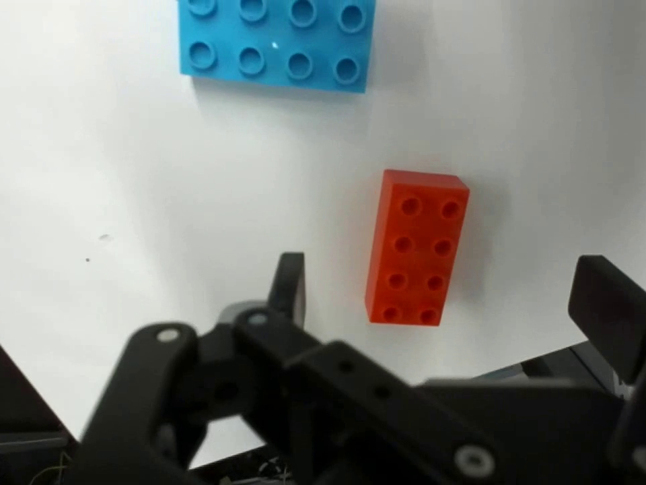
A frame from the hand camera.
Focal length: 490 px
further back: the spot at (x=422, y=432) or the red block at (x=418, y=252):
The red block at (x=418, y=252).
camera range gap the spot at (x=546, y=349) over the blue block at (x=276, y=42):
7 centimeters.
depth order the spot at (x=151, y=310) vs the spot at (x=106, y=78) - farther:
The spot at (x=151, y=310).
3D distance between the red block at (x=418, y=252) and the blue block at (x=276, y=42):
10 centimeters.
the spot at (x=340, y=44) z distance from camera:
18 centimeters.
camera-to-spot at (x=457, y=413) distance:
8 centimeters.
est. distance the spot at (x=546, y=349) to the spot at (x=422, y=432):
21 centimeters.
